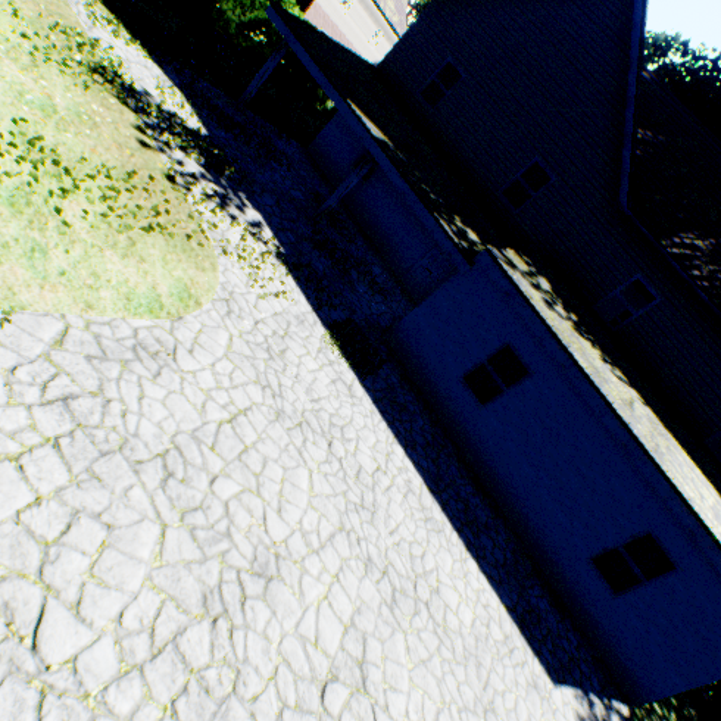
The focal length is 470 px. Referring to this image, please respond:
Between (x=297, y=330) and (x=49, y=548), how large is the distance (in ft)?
19.7

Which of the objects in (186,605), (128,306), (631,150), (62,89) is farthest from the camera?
(631,150)

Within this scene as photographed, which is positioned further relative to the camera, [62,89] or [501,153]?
[501,153]

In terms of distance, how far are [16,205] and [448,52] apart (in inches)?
630

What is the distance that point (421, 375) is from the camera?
12.2 metres

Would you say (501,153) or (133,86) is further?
(501,153)

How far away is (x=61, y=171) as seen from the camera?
274 inches

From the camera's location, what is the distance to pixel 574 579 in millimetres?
10437

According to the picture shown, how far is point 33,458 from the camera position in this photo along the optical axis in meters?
4.13

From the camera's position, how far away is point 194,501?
16.6 feet

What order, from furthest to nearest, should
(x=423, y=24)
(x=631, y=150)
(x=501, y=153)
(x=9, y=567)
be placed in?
(x=423, y=24), (x=501, y=153), (x=631, y=150), (x=9, y=567)

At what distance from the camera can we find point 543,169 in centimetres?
1580

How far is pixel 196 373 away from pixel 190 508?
2011 millimetres

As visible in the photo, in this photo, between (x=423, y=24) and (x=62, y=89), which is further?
(x=423, y=24)

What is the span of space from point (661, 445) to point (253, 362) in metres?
9.21

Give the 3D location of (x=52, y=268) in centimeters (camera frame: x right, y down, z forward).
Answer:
(-363, -107, 567)

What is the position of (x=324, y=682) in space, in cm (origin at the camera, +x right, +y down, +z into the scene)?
(-37, 336, 479)

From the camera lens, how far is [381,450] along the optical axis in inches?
343

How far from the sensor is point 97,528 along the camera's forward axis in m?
4.14

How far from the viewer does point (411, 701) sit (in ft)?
17.9

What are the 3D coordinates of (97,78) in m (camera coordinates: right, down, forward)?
(-5.21, -5.57, 9.68)

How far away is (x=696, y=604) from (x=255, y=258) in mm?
11494

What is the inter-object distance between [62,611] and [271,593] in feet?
6.70
